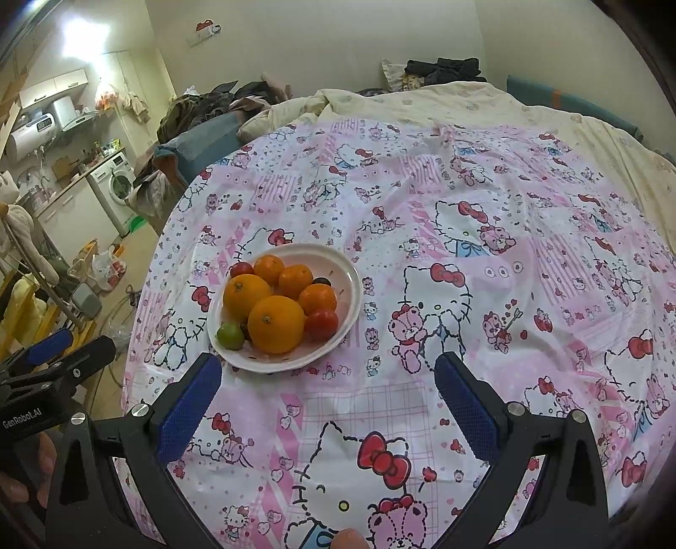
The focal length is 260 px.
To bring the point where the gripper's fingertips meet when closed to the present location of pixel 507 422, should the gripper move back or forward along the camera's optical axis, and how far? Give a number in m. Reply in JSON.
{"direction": "back", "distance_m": 0.074}

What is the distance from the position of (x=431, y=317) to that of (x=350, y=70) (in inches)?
62.67

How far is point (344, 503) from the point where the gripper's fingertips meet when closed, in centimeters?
13.7

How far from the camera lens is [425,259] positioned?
1.026 feet

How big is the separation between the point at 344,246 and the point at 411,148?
322 mm

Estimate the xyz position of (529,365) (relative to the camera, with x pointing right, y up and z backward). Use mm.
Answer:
(203, -85, -195)

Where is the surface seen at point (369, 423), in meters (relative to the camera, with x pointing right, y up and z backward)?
(0.036, -0.125, -0.203)

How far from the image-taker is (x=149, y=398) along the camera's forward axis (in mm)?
236

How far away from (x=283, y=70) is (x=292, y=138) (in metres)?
0.937

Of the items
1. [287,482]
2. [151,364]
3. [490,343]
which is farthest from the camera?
[151,364]

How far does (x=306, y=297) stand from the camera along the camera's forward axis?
291 millimetres

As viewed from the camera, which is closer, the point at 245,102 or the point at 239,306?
the point at 239,306

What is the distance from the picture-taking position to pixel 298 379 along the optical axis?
25.2cm

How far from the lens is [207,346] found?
0.966 feet

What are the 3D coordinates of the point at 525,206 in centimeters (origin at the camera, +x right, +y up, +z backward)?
(30.5, 11.5, -30.4)

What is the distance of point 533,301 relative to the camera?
0.232m

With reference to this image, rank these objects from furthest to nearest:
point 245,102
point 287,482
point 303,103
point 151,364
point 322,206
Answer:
point 303,103 > point 245,102 > point 322,206 > point 151,364 > point 287,482

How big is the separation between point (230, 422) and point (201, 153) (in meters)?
0.584

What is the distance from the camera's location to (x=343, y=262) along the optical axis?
13.06 inches

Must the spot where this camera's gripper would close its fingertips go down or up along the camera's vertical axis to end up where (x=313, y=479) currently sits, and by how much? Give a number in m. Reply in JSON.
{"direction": "down", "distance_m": 0.130}

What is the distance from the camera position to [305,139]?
680 mm

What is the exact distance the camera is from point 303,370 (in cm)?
25.7

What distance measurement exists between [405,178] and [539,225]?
25.7 cm

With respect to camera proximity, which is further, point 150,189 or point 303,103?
point 303,103

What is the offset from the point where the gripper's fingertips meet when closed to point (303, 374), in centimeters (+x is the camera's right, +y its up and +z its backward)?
(-2.6, -5.9, -12.5)

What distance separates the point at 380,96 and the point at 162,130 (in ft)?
3.259
